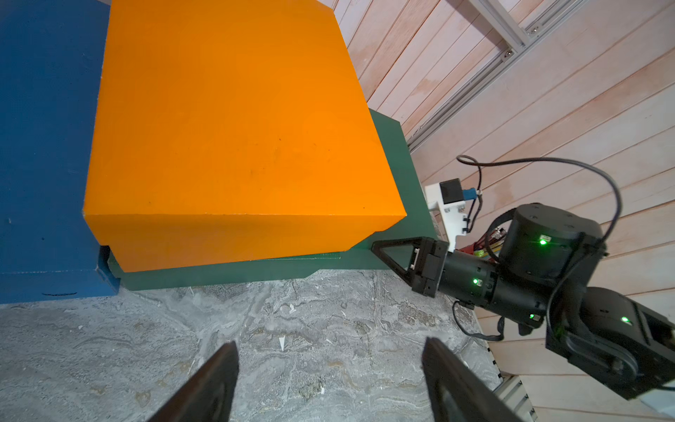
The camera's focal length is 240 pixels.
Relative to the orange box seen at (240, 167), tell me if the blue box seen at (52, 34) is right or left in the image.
left

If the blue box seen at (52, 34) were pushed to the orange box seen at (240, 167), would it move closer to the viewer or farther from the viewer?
closer

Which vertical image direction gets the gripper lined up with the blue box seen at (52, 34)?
up

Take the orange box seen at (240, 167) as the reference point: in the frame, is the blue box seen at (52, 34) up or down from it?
up

